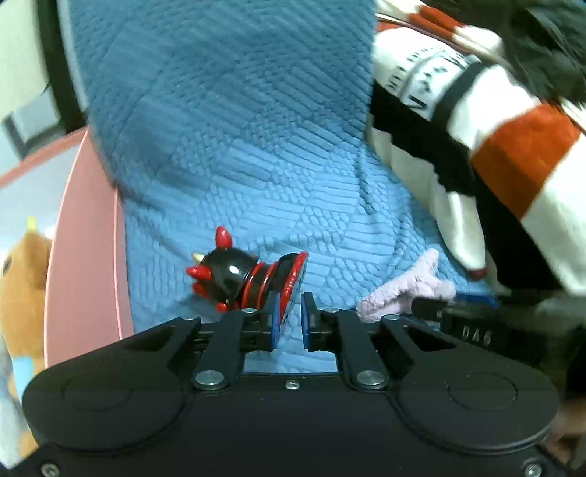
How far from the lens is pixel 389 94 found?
1.101 feet

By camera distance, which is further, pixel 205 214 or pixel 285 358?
pixel 205 214

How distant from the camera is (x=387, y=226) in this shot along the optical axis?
0.307m

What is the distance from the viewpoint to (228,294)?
19.8 centimetres

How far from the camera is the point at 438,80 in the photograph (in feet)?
0.897

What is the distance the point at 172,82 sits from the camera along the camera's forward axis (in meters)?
0.241

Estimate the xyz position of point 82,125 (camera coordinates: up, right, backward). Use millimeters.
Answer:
(134, -255, -240)

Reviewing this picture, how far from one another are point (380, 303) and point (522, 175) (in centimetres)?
20.0

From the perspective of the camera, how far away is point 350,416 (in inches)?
1.89

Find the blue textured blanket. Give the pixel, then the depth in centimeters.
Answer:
[238,146], 32.5 centimeters

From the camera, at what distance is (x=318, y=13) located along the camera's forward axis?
0.785 feet

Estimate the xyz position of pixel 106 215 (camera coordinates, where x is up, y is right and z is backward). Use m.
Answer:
(0.023, -0.196, -0.242)

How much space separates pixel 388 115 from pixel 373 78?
0.063 m

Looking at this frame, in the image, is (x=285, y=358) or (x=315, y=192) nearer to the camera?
(x=285, y=358)

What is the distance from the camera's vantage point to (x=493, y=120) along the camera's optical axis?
224mm

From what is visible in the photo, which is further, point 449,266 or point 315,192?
point 315,192

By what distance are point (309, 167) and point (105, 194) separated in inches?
10.26

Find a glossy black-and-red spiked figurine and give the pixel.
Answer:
[233,279]

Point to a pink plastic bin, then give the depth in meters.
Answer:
[83,235], 0.178 meters

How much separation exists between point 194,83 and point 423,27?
1.298 feet
